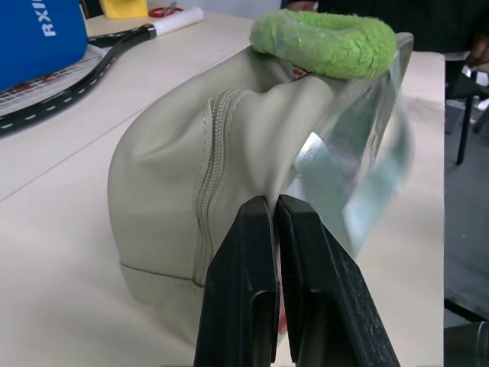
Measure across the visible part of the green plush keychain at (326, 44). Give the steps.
Real size ≈ 6.7 cm
Endpoints: (250, 38), (396, 50)
Size in pixels = √((396 − 250)² + (50 − 38)²) = 146 px
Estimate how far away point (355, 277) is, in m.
0.06
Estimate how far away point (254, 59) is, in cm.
15.5
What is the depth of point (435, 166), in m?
0.34
